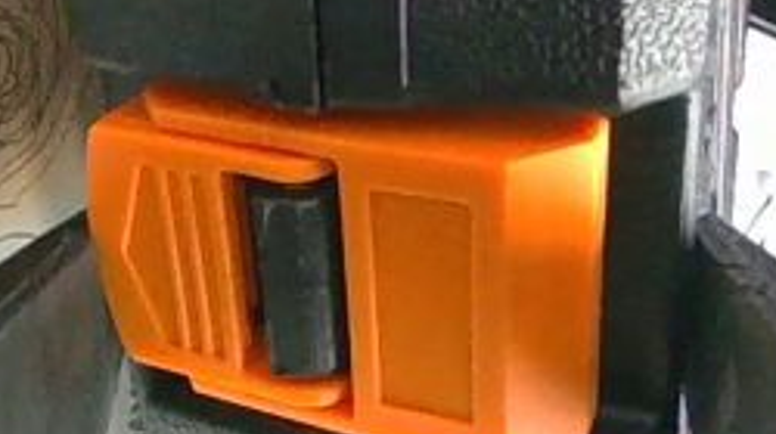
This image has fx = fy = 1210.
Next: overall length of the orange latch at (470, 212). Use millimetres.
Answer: 54
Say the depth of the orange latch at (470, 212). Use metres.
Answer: 0.111
